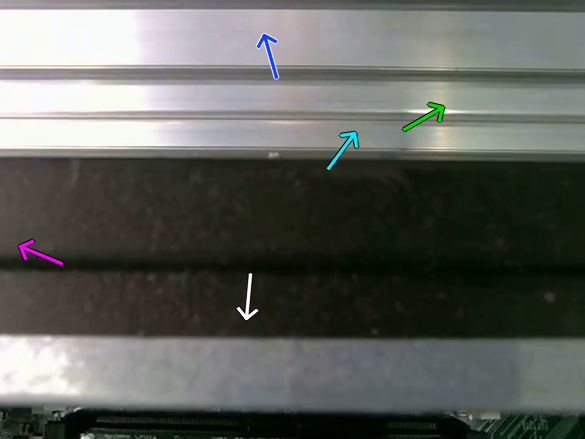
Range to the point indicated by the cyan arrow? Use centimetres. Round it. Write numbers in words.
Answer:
twenty-three centimetres
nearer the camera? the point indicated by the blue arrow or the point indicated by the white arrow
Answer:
the point indicated by the white arrow
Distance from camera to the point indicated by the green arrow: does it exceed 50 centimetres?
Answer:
no
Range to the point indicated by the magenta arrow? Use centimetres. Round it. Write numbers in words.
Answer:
three centimetres
